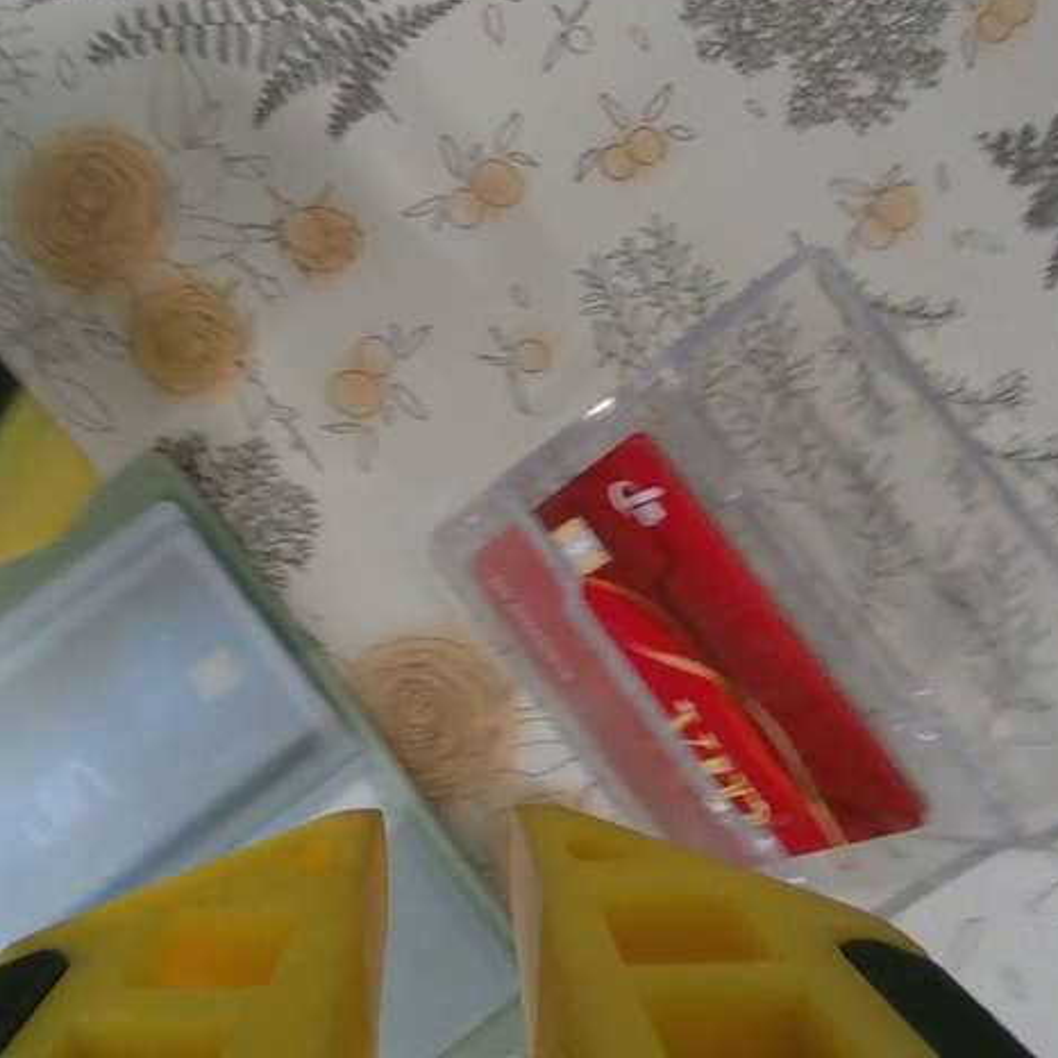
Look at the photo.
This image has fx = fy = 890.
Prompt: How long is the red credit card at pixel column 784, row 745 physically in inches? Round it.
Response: around 3 inches

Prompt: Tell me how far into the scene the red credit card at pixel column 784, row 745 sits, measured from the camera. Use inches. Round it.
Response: around 7 inches

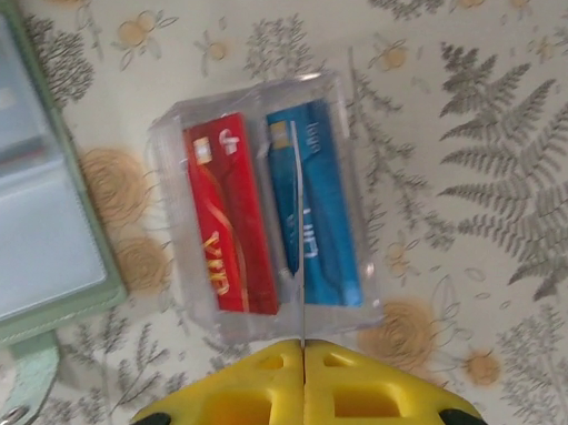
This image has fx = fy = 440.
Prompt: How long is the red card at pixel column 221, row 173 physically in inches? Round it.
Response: around 3 inches

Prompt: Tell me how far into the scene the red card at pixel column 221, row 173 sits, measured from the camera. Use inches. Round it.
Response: around 7 inches

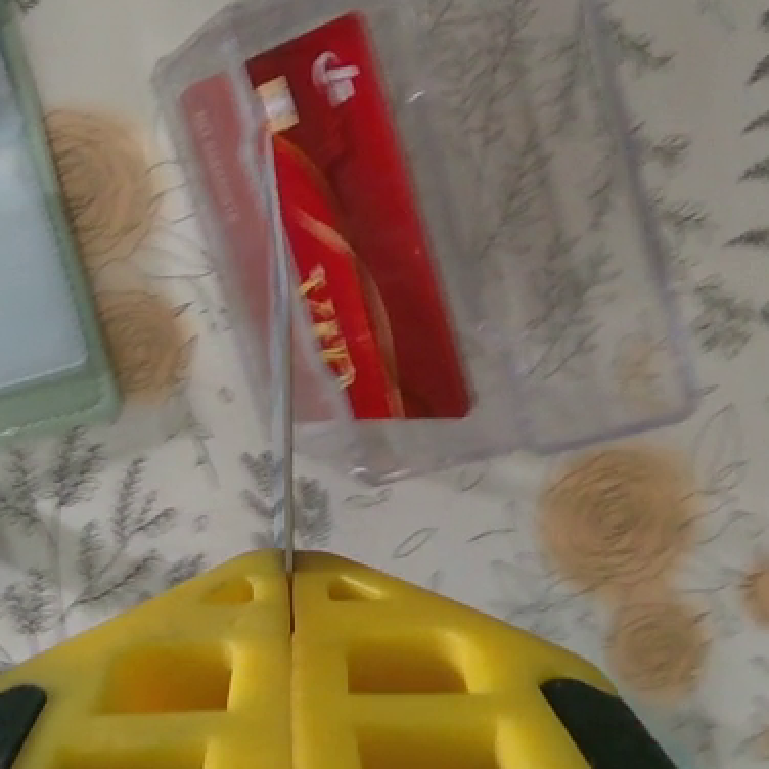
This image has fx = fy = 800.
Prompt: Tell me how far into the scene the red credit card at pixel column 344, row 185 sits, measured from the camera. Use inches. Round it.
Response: around 7 inches

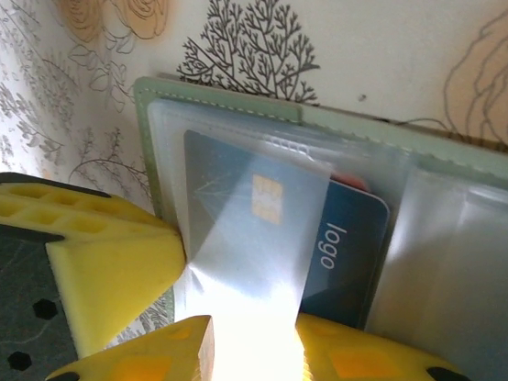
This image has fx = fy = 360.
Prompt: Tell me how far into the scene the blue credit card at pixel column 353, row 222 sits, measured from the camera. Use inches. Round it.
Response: around 3 inches

